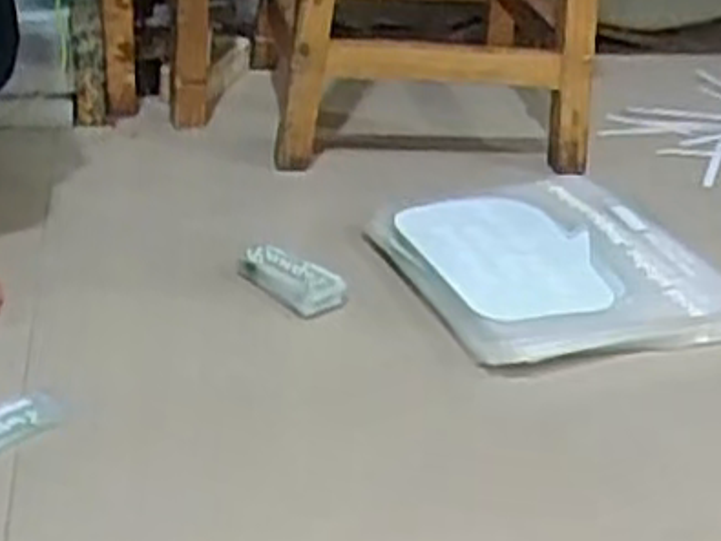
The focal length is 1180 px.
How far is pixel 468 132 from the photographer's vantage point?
50.38 inches

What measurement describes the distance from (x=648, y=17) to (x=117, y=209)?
781 millimetres

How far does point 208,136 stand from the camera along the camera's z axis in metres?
1.223

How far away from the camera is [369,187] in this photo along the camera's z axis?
3.784ft

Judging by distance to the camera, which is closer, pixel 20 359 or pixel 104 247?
pixel 20 359

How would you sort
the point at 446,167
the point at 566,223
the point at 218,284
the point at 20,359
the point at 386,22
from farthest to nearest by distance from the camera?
the point at 386,22 → the point at 446,167 → the point at 566,223 → the point at 218,284 → the point at 20,359

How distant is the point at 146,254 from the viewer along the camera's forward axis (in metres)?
1.046

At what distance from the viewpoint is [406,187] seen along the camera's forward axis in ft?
3.835

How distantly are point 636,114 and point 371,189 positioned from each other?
0.407 metres

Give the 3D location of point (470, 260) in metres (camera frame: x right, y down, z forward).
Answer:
(0.091, -0.008, 0.987)

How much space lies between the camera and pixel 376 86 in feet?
3.878

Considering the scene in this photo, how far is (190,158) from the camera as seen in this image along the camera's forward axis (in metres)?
1.165

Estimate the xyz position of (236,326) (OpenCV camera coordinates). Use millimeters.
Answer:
(-99, 44, 934)

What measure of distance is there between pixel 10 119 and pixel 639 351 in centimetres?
66.8

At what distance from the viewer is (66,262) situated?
101.5cm

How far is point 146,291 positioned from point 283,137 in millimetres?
293

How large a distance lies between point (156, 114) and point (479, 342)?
0.494 m

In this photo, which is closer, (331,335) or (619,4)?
(331,335)

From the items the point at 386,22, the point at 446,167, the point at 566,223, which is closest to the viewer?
the point at 566,223

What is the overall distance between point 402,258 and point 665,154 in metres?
0.447

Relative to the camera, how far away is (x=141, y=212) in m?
1.106

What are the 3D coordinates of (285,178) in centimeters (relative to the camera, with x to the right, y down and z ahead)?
(-7.4, -9.1, 115.9)
